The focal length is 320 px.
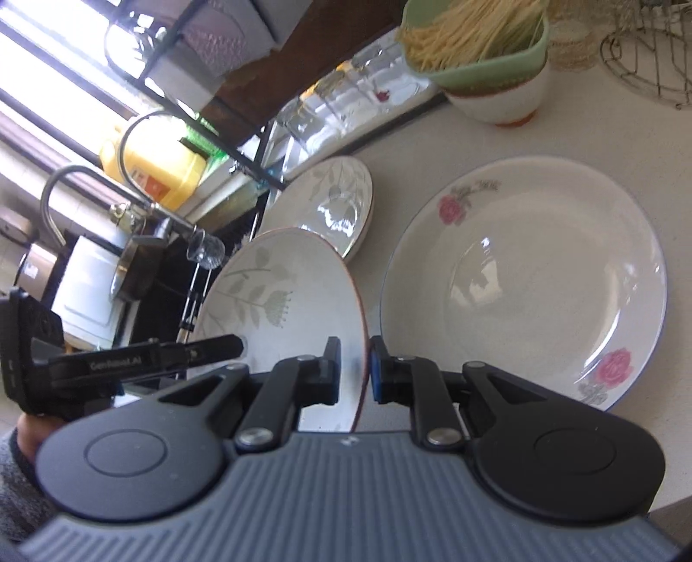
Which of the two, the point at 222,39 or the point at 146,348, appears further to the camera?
the point at 222,39

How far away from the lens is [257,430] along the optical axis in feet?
0.183

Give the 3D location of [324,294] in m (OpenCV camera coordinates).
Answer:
(-0.014, 0.016, 0.175)

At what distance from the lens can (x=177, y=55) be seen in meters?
0.285

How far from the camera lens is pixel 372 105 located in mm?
415

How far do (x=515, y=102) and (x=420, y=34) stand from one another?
107 mm

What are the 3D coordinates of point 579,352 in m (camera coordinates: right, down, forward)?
(0.146, 0.056, 0.157)

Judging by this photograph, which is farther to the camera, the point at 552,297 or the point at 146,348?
the point at 552,297

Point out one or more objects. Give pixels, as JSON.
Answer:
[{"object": "faucet", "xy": [74, 169]}]

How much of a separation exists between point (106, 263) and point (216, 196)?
572 millimetres

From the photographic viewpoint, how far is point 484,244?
0.774 ft

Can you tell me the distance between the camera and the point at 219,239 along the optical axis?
63.9 centimetres

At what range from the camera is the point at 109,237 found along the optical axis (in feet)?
3.242

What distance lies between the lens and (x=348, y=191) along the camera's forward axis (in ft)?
1.225

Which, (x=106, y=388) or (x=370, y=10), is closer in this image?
(x=106, y=388)

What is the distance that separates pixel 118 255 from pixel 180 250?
16.17 inches

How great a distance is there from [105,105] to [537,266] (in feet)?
3.157

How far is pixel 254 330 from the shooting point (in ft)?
0.707
